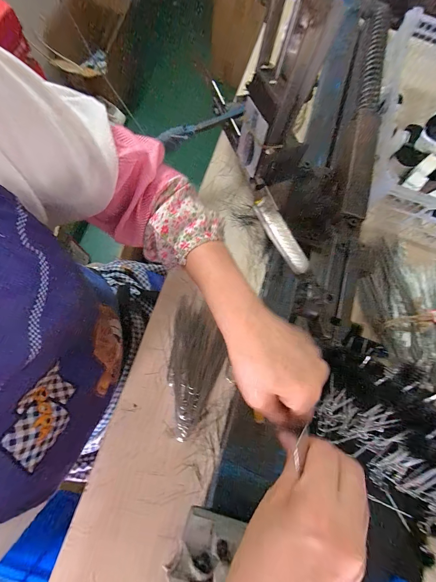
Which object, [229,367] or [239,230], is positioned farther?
[239,230]

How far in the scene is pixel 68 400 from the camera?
0.22 m

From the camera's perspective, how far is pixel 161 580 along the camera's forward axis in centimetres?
30.9

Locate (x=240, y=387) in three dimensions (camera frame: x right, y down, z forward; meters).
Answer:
(0.019, 0.082, 0.210)

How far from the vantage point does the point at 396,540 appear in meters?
0.34

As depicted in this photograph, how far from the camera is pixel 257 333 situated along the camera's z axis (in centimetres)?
20.6

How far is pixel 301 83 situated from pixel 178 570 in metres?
0.55

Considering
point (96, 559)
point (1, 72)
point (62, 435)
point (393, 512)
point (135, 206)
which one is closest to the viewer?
point (1, 72)

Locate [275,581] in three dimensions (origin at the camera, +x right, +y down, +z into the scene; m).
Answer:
(0.033, 0.167, 0.142)

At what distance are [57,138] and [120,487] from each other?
41.6 centimetres

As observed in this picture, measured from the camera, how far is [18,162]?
0.17 m

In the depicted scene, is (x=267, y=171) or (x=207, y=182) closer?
(x=267, y=171)

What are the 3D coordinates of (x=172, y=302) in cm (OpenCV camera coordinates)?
(-7.4, 2.0, 40.4)

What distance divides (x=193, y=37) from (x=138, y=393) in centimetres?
56.9

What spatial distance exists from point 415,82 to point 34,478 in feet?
2.86

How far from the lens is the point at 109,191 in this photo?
0.748 feet

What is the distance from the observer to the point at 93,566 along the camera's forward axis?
0.32 m

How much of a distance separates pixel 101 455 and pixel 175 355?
168 mm

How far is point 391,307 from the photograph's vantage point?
409 millimetres

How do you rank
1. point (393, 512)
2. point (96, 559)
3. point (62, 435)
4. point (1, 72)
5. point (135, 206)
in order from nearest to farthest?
point (1, 72), point (62, 435), point (135, 206), point (96, 559), point (393, 512)

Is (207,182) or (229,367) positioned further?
(207,182)

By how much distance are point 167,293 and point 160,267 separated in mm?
121

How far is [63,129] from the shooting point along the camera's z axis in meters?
0.19
